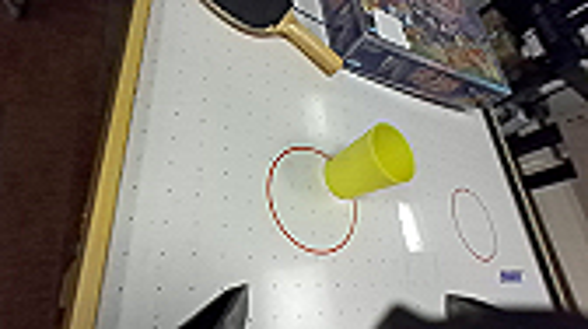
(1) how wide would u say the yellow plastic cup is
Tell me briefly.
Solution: Best guess: 5.0 cm.
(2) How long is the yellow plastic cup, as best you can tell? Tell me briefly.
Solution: Somewhere around 9.6 cm.
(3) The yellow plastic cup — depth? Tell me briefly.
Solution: Estimated at 31.5 cm.
